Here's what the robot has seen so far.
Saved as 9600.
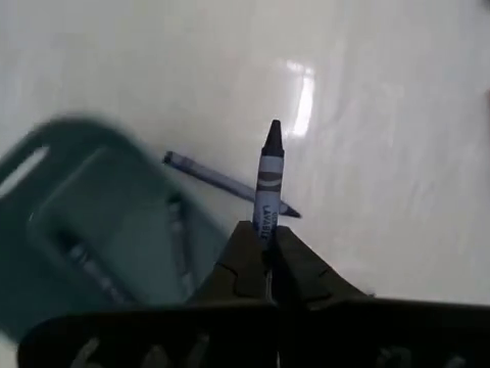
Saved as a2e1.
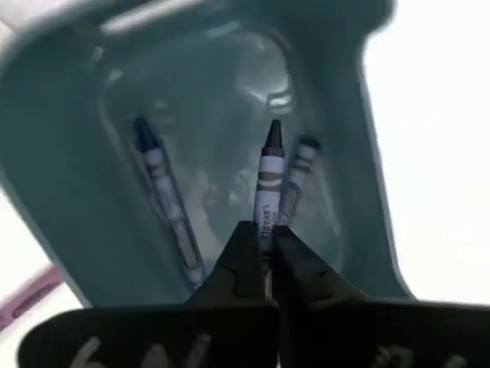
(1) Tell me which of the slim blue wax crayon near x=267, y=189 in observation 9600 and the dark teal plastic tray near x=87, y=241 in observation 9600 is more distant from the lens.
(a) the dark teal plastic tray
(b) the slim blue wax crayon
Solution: (a)
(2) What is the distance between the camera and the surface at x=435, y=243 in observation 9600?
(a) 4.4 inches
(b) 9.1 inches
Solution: (b)
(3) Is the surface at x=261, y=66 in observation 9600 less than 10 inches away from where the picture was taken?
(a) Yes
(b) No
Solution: (a)
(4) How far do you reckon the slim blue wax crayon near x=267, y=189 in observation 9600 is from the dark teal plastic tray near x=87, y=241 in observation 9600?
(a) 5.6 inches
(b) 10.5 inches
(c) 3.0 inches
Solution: (a)
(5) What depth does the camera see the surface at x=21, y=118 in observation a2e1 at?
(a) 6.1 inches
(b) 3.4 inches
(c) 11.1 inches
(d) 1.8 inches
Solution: (b)
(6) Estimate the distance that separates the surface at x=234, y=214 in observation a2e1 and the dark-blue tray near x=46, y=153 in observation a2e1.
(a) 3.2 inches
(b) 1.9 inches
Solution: (a)
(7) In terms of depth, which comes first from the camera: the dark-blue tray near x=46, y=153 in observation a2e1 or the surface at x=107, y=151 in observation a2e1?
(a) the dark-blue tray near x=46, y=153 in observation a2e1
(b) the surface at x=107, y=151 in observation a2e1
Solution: (a)
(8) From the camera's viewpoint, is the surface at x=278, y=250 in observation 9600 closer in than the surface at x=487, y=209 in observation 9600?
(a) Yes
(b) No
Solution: (a)
